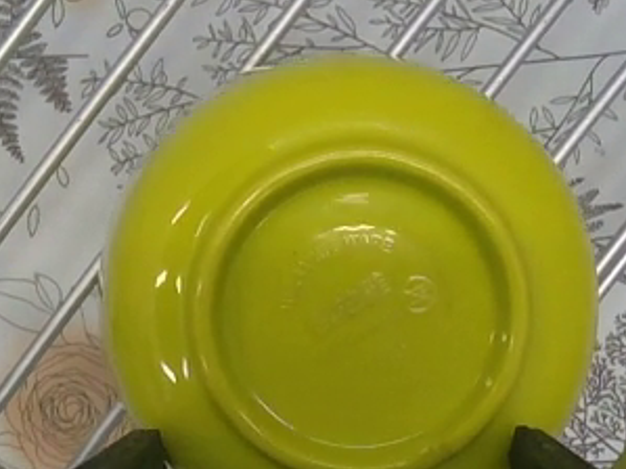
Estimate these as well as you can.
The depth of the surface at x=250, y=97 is 14.6 cm.
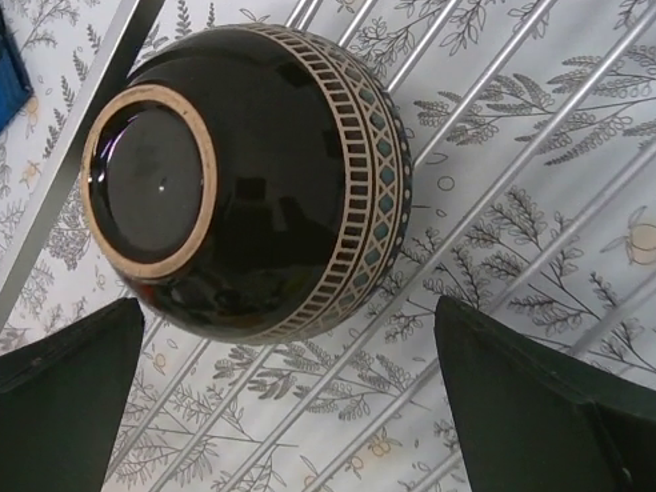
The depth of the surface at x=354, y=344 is 21.3 cm.
